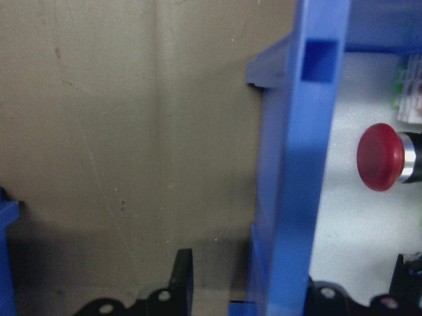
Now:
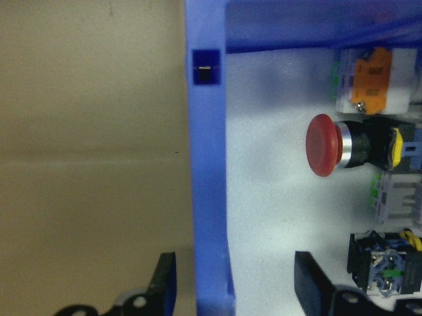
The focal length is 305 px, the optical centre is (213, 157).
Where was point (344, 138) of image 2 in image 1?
moved
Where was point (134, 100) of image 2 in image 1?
out of view
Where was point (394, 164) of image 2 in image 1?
out of view
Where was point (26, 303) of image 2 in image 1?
out of view
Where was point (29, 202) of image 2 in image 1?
out of view
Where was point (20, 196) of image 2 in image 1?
out of view
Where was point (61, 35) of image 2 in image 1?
out of view
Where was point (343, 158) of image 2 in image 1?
moved
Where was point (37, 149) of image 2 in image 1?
out of view
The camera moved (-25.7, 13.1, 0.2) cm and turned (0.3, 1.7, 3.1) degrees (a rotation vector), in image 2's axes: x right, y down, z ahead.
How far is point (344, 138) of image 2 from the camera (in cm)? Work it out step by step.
In image 1: it moved, so can't triangulate
Depth ~ 17.8 cm
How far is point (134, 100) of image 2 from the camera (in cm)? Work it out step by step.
In image 1: out of view, so can't triangulate
Depth ~ 21.8 cm
